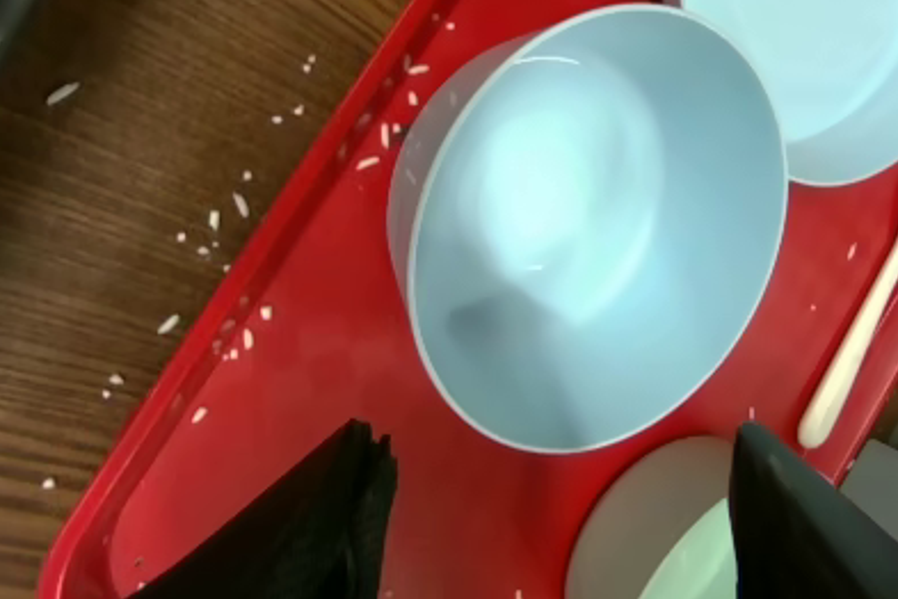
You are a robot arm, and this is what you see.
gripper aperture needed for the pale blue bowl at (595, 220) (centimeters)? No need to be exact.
Probably around 12 cm.
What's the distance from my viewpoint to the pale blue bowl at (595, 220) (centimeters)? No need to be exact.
Depth: 24 cm.
